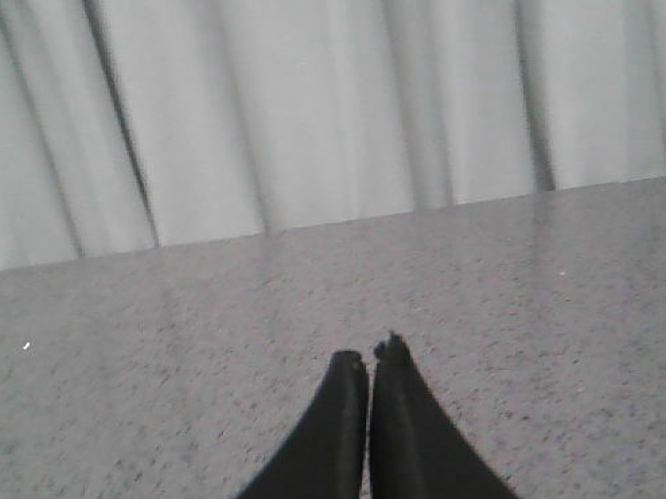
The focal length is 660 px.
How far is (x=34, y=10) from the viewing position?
55.6 centimetres

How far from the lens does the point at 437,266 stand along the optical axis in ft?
1.81

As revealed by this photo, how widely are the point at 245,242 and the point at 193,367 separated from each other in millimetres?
218

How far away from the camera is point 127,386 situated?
1.439ft

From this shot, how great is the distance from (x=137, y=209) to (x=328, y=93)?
0.21 metres

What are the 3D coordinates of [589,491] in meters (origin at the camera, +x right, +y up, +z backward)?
(0.117, -0.110, -0.305)

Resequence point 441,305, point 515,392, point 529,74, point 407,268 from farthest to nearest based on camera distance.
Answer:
1. point 529,74
2. point 407,268
3. point 441,305
4. point 515,392

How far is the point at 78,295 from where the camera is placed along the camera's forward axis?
0.58m

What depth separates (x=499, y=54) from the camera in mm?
638

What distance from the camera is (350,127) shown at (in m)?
0.63

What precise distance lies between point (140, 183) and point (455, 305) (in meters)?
0.33

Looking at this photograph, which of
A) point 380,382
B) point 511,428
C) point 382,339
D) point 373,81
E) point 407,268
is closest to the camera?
point 380,382

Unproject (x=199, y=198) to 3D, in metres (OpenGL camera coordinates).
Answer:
(-0.129, 0.050, -0.650)

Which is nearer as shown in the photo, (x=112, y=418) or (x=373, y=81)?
(x=112, y=418)

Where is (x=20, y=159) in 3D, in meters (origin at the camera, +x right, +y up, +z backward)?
(-0.270, 0.079, -0.594)

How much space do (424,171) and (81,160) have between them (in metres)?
0.33

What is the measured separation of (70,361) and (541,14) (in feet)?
1.71

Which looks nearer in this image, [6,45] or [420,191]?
[6,45]

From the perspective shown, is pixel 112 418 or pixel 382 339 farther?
pixel 382 339

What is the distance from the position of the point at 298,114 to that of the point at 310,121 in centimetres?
1.3

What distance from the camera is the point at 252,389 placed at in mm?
418

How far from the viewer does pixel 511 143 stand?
677 millimetres

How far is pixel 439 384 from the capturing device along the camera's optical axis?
15.66 inches
